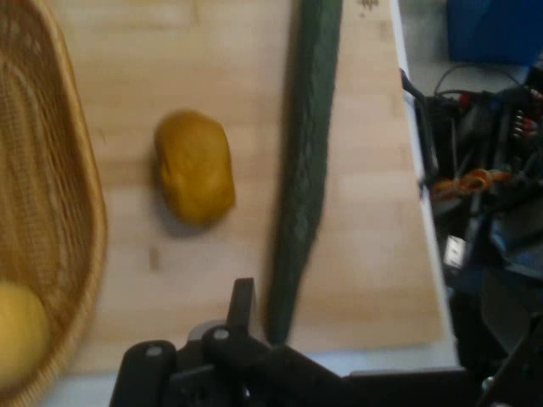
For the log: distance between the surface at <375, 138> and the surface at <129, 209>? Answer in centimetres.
~21.8 centimetres
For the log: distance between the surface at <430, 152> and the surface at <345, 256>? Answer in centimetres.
~14.1 centimetres
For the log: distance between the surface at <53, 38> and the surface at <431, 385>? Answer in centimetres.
~35.5 centimetres
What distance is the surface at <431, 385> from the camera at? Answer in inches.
Roughly 4.2 inches from the viewpoint.
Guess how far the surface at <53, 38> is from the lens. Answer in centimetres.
The depth is 36.6 centimetres.
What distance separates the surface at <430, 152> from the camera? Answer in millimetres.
484 millimetres or so.
